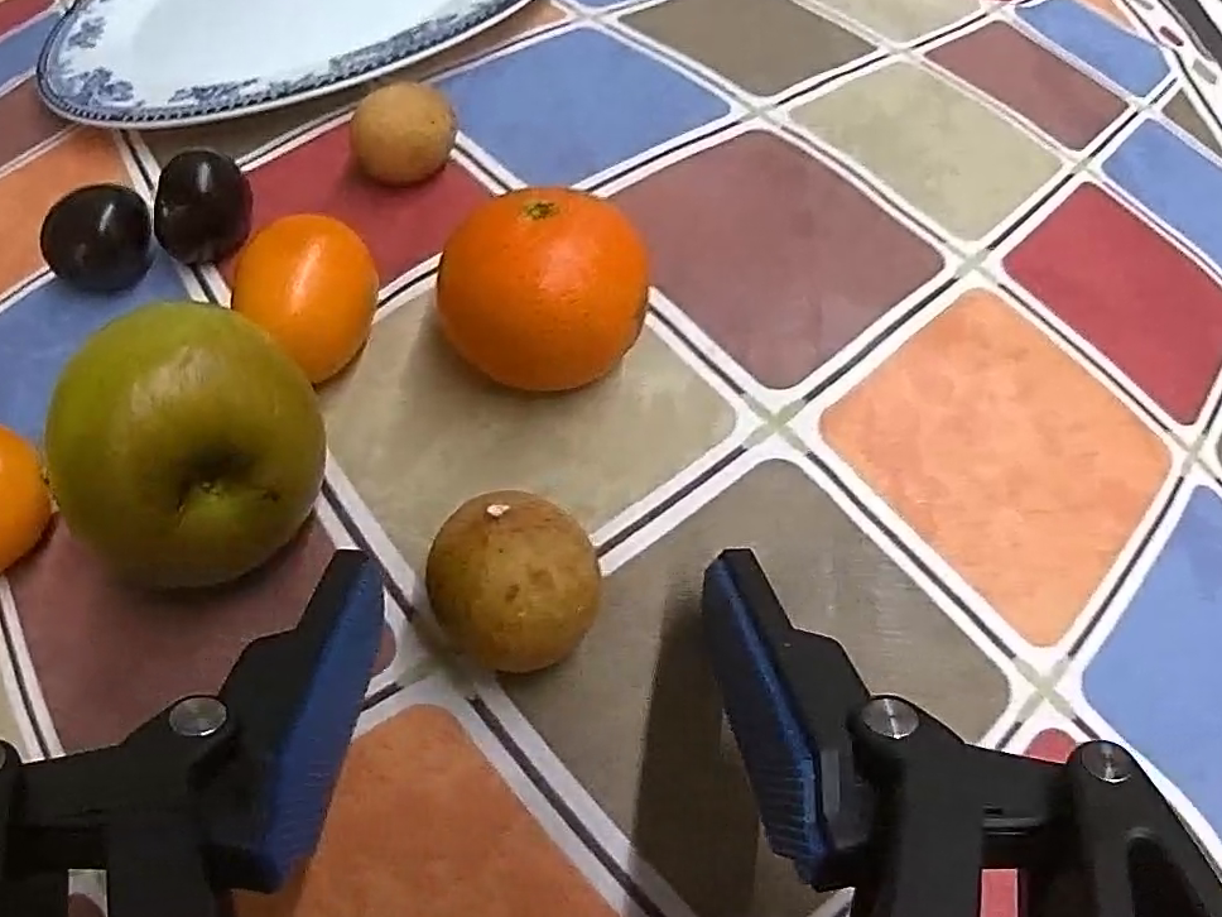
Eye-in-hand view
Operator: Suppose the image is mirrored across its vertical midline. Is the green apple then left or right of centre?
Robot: Right.
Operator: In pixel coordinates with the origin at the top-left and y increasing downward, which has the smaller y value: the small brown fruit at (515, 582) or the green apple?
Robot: The green apple.
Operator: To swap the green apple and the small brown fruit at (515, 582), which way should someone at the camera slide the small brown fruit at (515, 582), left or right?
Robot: Left.
